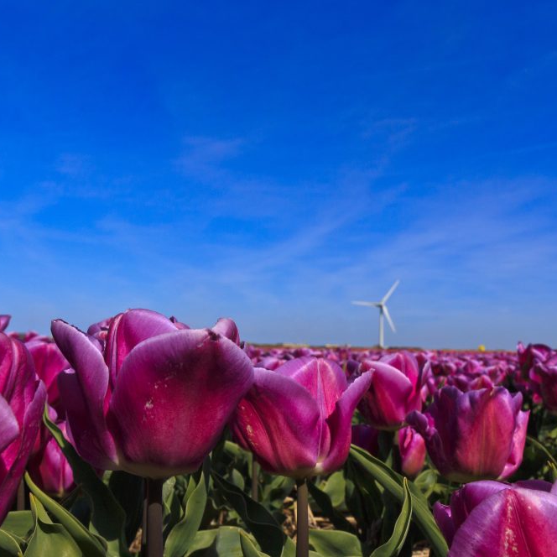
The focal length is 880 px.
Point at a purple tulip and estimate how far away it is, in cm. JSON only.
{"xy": [150, 392], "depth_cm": 31.0}
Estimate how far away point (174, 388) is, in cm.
30.9
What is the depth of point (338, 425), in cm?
37.5
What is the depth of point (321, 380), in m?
0.376
